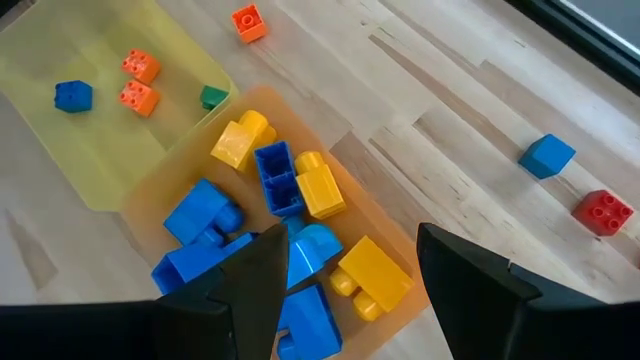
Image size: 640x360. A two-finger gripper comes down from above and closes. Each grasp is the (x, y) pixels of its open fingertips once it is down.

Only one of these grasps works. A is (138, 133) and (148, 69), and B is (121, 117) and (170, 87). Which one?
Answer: B

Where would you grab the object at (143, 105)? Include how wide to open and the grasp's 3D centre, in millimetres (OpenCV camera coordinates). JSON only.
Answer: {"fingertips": [[113, 97], [174, 104]], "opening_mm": 84, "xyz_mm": [-225, -98, 396]}

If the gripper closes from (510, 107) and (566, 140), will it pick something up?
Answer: No

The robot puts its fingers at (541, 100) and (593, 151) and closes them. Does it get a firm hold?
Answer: No

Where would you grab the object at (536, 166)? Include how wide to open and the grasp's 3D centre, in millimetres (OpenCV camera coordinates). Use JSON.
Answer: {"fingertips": [[517, 144], [563, 175]], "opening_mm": 53, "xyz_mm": [217, -22, 329]}

